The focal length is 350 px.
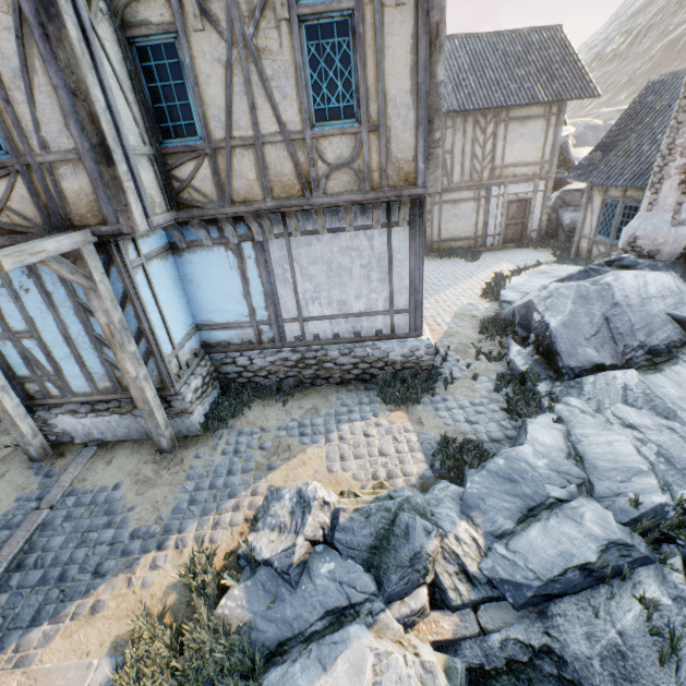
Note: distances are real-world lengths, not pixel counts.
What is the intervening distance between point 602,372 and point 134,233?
8.65 metres

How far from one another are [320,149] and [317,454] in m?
5.15

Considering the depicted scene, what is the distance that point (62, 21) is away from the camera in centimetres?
399

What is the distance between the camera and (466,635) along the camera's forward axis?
377cm

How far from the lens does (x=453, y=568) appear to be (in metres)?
4.21

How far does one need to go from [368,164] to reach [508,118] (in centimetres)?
1285

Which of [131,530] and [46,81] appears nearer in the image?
[46,81]

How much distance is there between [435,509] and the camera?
475 centimetres

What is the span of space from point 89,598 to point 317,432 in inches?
155

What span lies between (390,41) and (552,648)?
759cm

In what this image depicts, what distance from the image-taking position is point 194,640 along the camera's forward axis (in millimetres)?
3640

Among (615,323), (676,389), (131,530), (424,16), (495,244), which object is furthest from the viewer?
(495,244)

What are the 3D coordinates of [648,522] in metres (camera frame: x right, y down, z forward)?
(3.75, 2.21, 4.27)

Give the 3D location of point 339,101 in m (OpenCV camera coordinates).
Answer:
(-0.05, -3.63, 5.28)

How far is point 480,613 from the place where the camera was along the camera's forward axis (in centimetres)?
394

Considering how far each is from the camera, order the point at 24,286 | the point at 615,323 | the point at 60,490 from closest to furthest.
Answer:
the point at 24,286
the point at 60,490
the point at 615,323

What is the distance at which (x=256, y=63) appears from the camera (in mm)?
5054

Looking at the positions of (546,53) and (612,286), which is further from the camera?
(546,53)

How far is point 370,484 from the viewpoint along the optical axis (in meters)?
5.62

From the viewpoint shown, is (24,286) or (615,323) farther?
(615,323)

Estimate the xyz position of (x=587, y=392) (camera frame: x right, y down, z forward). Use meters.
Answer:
(4.70, 0.95, 6.70)

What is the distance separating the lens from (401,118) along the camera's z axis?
17.6 feet

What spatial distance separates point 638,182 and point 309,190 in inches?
434
